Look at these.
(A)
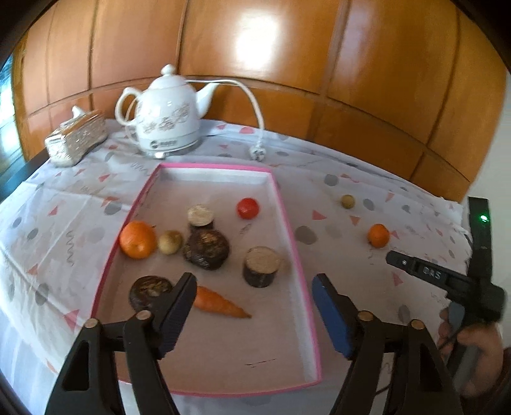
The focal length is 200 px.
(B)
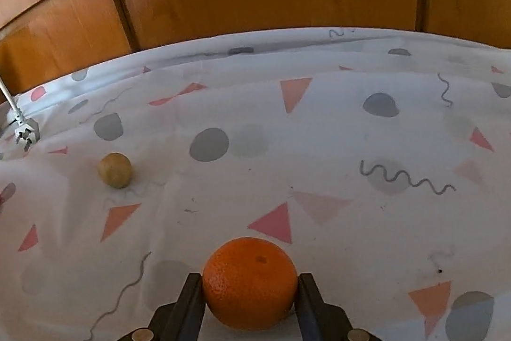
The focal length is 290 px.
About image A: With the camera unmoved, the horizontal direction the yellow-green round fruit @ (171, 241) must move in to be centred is right.
